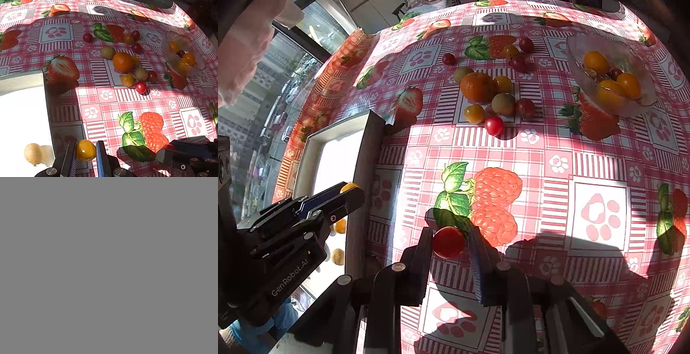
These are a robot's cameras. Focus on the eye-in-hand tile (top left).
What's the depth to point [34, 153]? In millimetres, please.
128 mm
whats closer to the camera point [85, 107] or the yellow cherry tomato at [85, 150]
the yellow cherry tomato at [85, 150]
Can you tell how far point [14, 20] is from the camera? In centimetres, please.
28.8 cm
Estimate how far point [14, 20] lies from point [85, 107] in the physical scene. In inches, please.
12.7 in
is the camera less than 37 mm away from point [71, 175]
no
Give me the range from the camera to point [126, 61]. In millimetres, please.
238 mm
